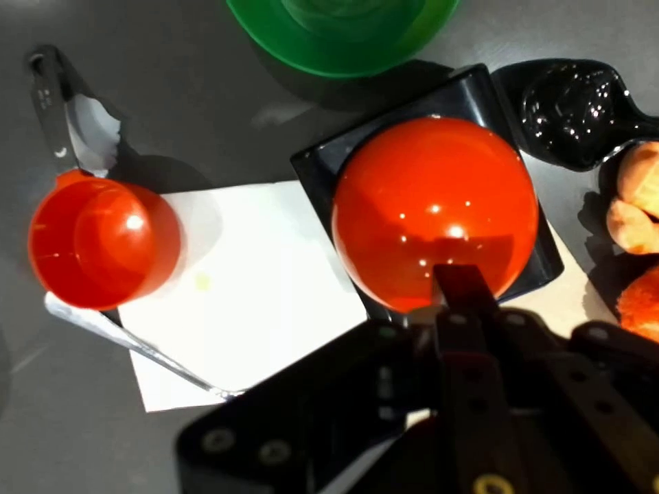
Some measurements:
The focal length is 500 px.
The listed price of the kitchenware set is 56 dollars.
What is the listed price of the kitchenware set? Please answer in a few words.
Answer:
56 dollars.
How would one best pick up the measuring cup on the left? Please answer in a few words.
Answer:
Grasp it by its handle.
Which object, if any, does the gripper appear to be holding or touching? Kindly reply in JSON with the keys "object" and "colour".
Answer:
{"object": "bowl", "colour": "orange-red"}
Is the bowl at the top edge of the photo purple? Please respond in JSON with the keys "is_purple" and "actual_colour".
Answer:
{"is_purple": false, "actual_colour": "green"}
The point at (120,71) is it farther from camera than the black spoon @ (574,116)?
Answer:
Yes
